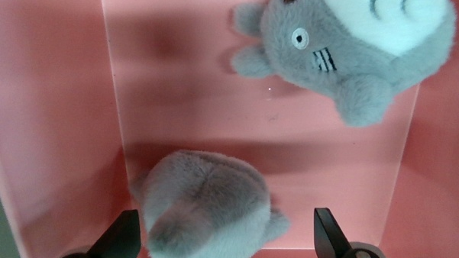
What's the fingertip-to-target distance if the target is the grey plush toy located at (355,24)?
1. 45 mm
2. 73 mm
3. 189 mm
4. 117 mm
4
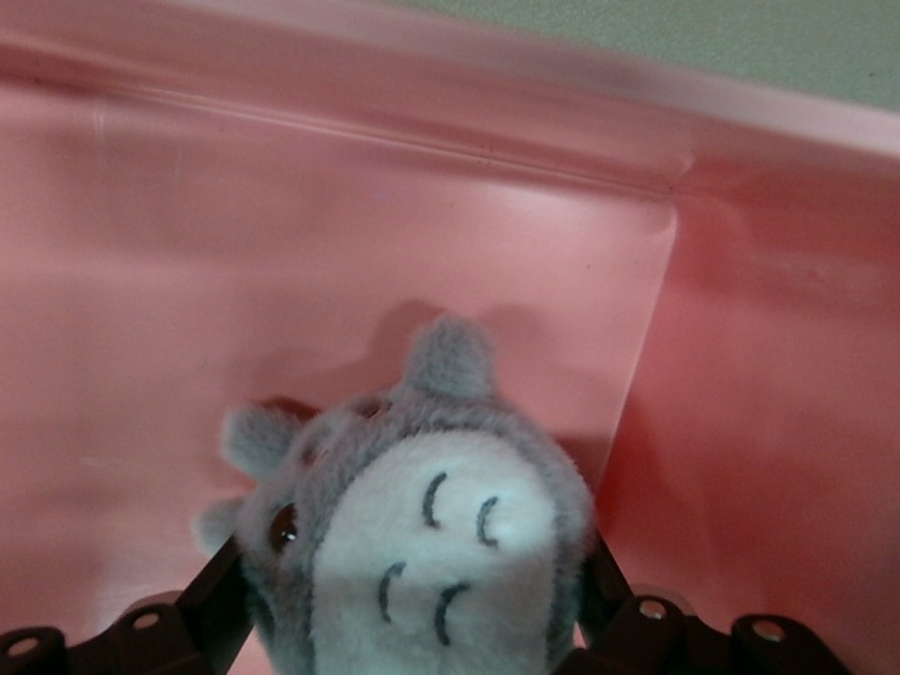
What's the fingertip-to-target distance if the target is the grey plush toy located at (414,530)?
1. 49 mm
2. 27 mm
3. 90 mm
1
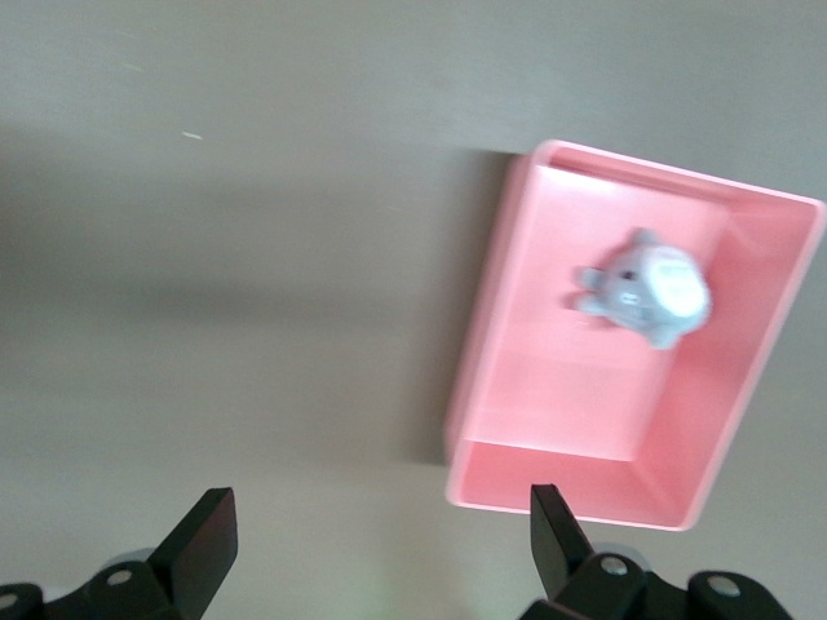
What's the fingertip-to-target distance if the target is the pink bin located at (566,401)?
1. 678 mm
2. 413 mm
2
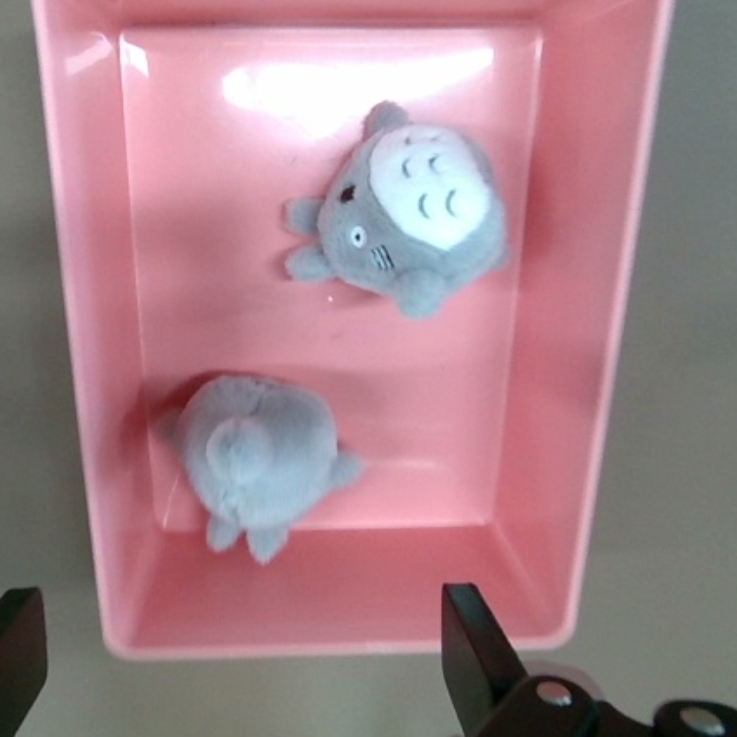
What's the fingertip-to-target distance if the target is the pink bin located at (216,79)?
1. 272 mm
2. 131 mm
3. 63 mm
1
